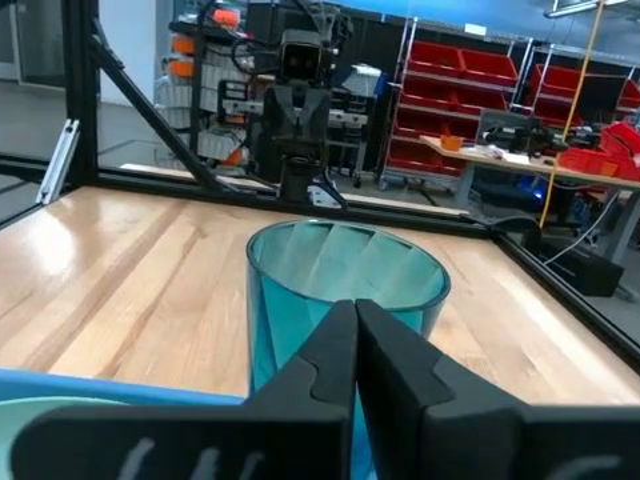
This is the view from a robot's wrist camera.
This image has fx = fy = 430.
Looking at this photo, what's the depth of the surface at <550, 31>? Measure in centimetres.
410.8

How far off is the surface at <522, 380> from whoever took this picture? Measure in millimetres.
395

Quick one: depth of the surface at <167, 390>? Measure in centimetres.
28.3

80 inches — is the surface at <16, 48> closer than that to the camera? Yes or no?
no

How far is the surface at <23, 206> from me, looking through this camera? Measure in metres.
0.573

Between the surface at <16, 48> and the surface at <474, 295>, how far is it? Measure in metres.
5.466

